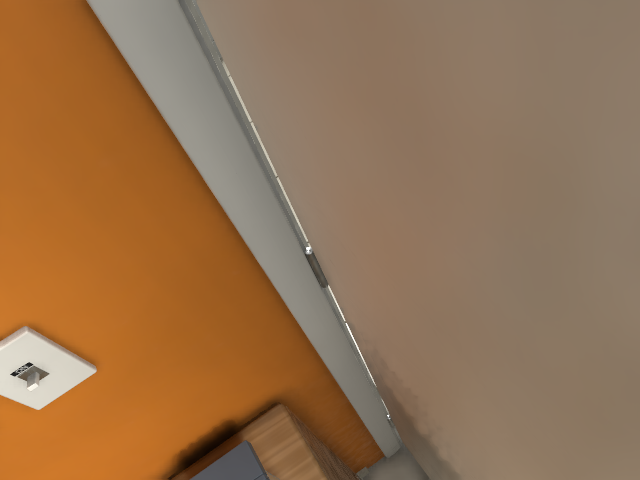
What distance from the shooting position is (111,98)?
39.4 cm

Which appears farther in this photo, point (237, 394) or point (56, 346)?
point (237, 394)

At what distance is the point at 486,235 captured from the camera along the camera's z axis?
202 mm

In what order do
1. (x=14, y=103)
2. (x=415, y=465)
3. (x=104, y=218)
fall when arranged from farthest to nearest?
(x=415, y=465) > (x=104, y=218) > (x=14, y=103)

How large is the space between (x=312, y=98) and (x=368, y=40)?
3.88 inches

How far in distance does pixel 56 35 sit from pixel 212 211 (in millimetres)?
216

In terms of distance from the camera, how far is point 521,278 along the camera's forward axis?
0.199 m

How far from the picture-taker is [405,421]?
102.9 cm

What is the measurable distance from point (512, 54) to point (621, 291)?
71 millimetres

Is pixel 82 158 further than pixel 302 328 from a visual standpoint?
No

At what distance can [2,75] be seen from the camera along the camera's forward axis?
34.5cm

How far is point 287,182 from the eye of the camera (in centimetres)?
51.3

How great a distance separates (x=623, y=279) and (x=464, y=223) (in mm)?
74

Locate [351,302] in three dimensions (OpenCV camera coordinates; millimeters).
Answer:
(37, 73, 647)

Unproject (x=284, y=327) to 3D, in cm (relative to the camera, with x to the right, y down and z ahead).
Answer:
(-4.9, 12.0, 75.3)

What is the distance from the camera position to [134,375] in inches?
25.19

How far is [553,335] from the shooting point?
8.08 inches

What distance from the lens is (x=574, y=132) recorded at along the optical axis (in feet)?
0.412

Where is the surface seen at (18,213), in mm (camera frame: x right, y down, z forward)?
(-228, -20, 416)

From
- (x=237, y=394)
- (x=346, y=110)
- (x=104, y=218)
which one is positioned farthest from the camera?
(x=237, y=394)

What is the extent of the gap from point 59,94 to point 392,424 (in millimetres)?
1192

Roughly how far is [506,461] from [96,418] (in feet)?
1.552

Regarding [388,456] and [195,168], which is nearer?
[195,168]
